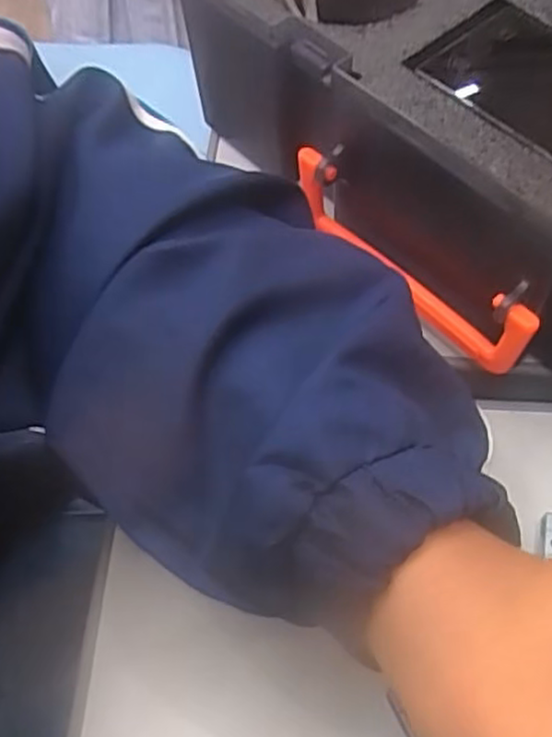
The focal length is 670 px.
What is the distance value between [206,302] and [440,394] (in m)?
0.076

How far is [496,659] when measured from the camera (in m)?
0.129

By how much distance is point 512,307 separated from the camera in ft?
0.761

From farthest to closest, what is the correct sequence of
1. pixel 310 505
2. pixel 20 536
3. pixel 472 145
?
1. pixel 20 536
2. pixel 472 145
3. pixel 310 505

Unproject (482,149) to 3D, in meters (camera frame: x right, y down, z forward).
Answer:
(0.073, -0.074, 0.243)

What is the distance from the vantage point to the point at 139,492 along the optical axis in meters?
0.198

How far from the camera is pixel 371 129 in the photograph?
254mm

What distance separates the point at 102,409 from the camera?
0.686 feet

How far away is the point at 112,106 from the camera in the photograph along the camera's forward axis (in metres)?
0.272

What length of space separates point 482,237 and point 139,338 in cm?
12.5

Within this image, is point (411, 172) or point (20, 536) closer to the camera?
point (411, 172)

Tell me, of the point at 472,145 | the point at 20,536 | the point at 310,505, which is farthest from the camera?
the point at 20,536

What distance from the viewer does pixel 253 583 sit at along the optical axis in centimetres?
17.6

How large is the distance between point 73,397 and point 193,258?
0.056 metres

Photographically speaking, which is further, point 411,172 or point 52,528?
point 52,528

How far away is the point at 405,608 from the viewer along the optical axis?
0.147m

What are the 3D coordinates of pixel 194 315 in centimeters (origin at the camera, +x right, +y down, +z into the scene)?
(-2.3, -1.4, 20.5)

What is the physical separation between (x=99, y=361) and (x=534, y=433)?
0.168m

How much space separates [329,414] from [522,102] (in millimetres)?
153

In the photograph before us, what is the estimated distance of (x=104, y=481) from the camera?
0.202 meters

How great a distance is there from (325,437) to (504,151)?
13.3 cm

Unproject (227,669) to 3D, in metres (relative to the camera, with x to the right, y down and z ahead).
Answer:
(-0.017, 0.103, 0.219)
